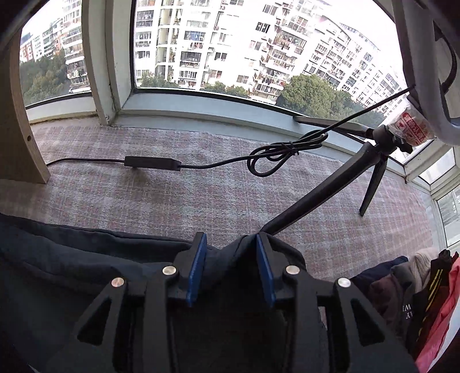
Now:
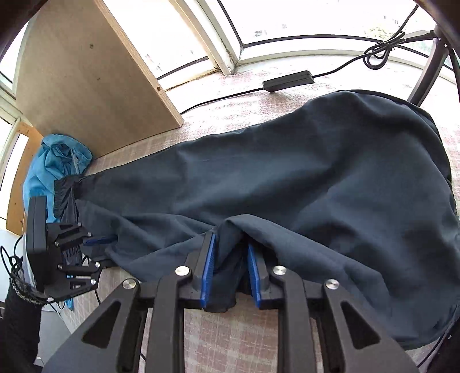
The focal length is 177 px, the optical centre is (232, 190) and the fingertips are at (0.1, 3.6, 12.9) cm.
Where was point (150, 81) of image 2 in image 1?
[23, 132]
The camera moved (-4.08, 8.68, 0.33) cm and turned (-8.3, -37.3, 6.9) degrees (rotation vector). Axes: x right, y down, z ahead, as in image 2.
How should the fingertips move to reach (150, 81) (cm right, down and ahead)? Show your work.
Match in image 1: (23, 132)
Lens distortion: too large to triangulate
Depth by eye ≈ 19.4 cm
Right of the camera ≈ -11.4 cm
Down from the camera ≈ -15.3 cm
Offset = (right, down, depth) − fingertips = (-11.4, -15.3, 19.4) − (0.1, 3.6, 12.9) = (-11.5, -18.9, 6.5) cm
Between the fingers? no
